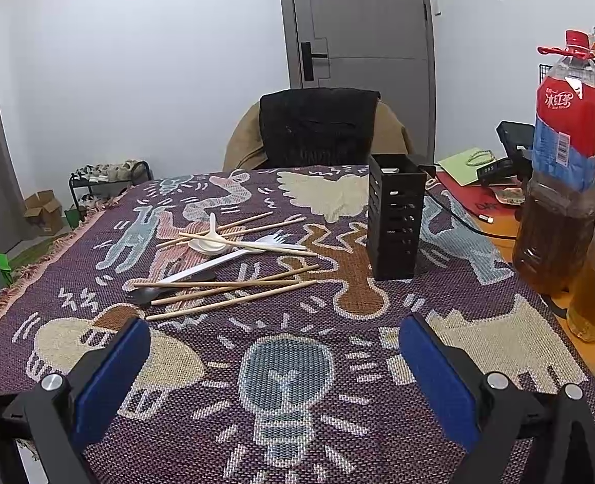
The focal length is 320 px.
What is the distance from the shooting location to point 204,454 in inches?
7.16

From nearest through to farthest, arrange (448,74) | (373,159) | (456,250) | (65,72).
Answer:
(373,159), (456,250), (448,74), (65,72)

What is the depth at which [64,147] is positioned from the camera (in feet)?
6.19

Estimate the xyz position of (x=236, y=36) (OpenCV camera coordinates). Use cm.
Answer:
(-33.8, -119.9, 153.7)

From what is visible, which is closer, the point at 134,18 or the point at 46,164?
the point at 134,18

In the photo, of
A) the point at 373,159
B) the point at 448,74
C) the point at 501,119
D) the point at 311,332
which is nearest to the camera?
the point at 311,332

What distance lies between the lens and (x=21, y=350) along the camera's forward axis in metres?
0.25

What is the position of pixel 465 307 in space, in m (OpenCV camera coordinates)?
(0.175, 0.069, 0.289)

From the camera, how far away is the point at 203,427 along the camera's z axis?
20.2 cm

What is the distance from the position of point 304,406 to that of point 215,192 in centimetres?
48.7

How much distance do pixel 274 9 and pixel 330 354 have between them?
1.86 m

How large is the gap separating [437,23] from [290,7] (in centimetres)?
85.9

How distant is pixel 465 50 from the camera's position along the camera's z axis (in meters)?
1.14

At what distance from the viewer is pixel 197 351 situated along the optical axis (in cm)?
27.0

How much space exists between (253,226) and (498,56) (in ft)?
3.86

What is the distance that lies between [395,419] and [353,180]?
48.2 cm

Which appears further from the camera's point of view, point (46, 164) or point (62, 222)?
point (62, 222)

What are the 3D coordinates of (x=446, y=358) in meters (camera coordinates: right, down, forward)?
(0.045, 0.035, 0.083)

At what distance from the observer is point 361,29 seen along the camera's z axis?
149.3 cm

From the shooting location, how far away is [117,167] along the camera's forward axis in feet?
5.89

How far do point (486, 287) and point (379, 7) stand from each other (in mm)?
1797

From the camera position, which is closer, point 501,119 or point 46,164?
point 501,119

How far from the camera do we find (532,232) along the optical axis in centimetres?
28.8
